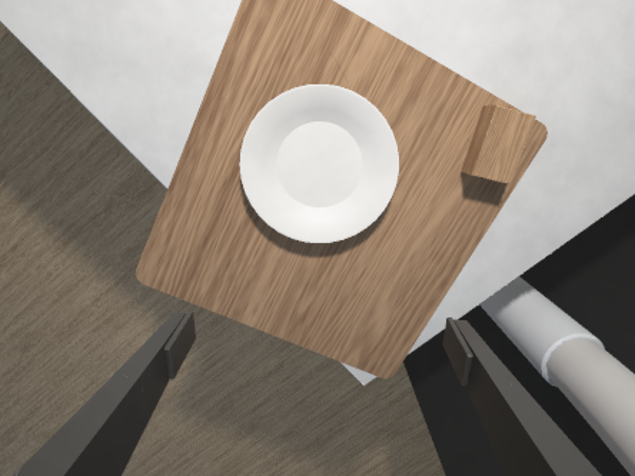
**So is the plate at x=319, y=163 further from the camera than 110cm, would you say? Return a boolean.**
false

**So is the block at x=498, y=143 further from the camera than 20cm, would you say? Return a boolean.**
true

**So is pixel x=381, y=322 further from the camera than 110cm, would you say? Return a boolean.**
false

